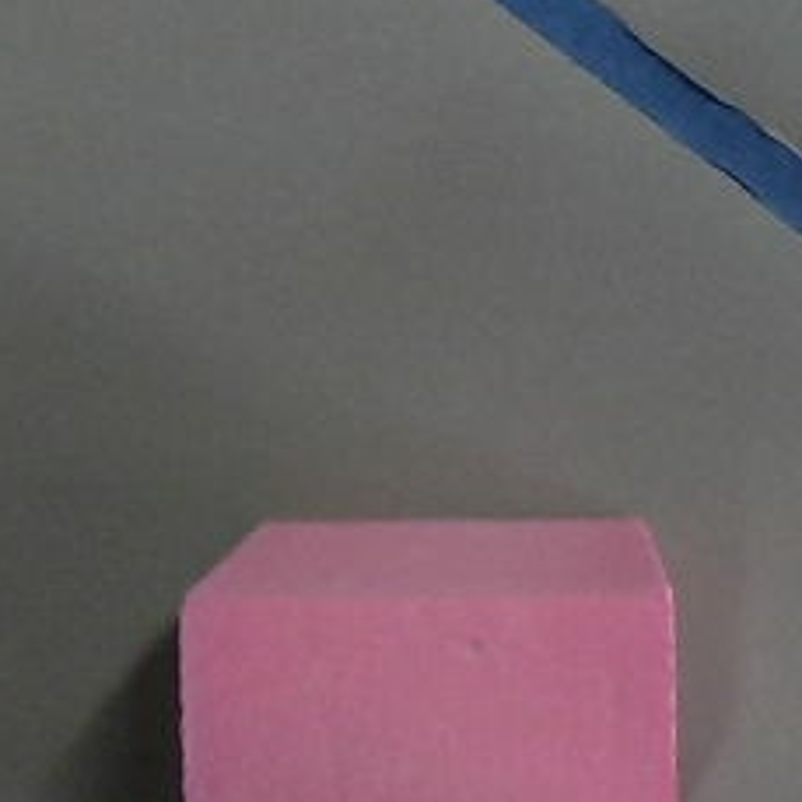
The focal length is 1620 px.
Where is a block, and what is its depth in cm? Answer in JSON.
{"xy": [425, 705], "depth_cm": 20.5}
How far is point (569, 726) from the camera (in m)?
0.205
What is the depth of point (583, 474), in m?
0.262
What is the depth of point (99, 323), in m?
0.259
